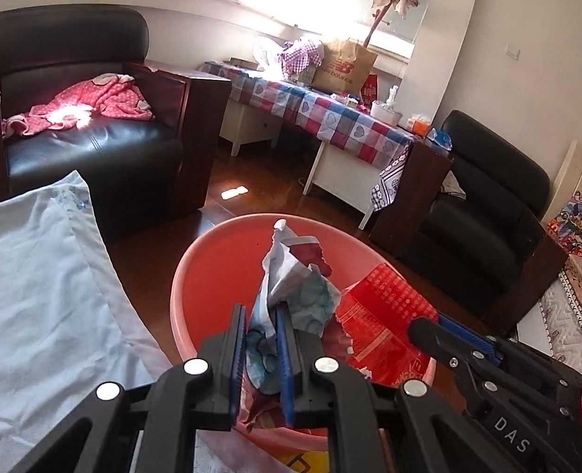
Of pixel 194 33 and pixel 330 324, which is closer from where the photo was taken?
pixel 330 324

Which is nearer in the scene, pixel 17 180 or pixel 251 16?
pixel 17 180

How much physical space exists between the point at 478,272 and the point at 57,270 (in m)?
1.41

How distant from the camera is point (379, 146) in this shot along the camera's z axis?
1.21 m

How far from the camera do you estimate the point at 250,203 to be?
1.31 metres

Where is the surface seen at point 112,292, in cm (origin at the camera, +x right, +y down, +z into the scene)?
(-14.2, 4.6, 19.6)

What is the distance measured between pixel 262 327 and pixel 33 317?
189 millimetres

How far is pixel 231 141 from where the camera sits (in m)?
1.67

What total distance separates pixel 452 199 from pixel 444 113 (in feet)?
2.40

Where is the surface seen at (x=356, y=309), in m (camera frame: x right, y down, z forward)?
(0.040, 0.044, 0.168)

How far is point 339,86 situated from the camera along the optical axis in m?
1.51

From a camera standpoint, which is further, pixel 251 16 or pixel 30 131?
pixel 251 16

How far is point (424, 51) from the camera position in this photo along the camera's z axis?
1.36 metres

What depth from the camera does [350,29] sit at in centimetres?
162.9

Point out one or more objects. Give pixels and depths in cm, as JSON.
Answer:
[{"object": "crumpled printed wrapper", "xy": [291, 277], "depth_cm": 11.7}, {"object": "bench", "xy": [30, 297], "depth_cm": 15.8}]

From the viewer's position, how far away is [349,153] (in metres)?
1.34

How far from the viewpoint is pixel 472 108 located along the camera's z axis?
1.43m

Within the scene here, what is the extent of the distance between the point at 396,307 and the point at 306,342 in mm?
97
